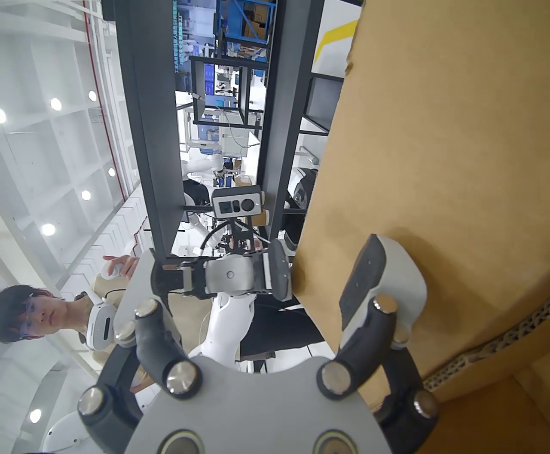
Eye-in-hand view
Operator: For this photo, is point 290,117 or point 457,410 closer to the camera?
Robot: point 457,410
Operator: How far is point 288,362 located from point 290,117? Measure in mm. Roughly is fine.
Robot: 2393
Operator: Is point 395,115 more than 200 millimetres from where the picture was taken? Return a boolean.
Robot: false
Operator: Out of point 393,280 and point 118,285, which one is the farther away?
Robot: point 118,285
